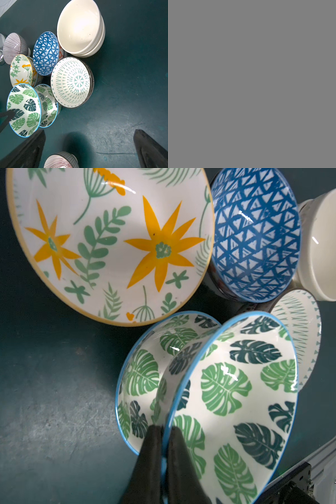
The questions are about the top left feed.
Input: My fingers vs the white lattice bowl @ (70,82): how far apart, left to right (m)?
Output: left 0.05 meters
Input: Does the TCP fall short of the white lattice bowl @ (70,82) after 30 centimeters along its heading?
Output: no
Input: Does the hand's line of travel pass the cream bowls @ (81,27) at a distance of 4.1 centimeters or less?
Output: no
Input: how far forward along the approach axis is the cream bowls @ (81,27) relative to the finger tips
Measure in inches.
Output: about 9 inches
